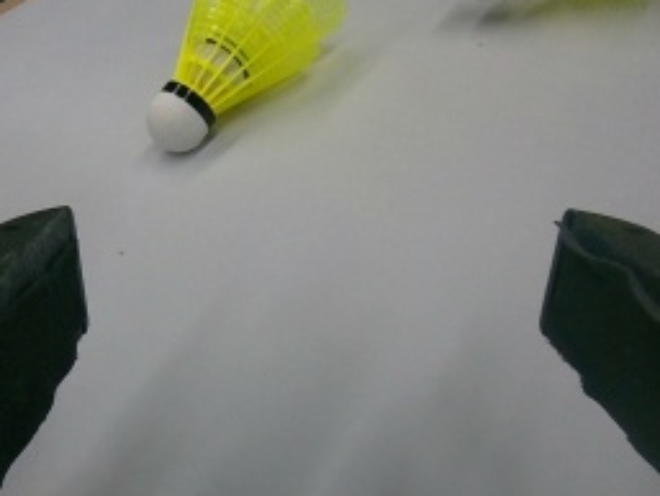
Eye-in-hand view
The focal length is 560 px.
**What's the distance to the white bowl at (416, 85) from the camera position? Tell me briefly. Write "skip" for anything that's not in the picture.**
skip

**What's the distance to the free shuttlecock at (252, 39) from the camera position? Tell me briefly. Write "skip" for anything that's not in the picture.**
242mm or so.

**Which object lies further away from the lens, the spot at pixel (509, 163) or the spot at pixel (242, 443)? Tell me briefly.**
It's the spot at pixel (509, 163).

